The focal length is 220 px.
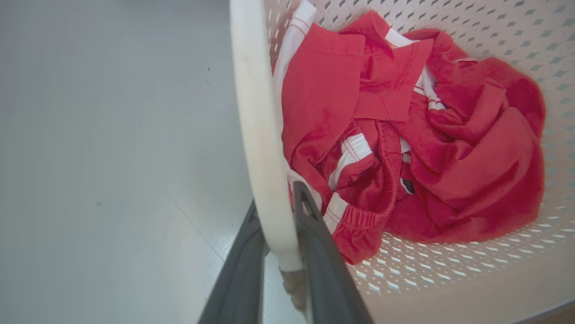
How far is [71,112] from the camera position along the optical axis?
188 millimetres

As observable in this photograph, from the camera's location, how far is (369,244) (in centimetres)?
17.3

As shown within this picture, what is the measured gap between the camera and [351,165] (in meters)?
0.183

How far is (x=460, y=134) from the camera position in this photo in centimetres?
18.6

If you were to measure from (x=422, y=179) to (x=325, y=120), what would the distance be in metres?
0.104

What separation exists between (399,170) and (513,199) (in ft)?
0.325

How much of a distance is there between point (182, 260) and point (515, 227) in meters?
0.286

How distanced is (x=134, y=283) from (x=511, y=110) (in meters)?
0.363

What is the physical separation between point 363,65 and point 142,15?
209 millimetres

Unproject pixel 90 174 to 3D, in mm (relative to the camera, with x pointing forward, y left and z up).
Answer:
(187, 171, -2)

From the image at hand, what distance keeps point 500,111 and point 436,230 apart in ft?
0.398

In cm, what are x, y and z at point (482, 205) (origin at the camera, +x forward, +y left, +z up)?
(18.7, -16.6, -2.9)

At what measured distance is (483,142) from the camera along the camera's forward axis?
0.176 meters

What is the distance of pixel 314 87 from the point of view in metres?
0.169

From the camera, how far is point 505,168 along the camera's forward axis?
0.593ft

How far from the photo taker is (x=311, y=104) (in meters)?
0.169

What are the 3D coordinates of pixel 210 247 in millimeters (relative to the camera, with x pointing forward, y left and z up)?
(198, 69, -67)

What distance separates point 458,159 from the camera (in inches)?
7.08
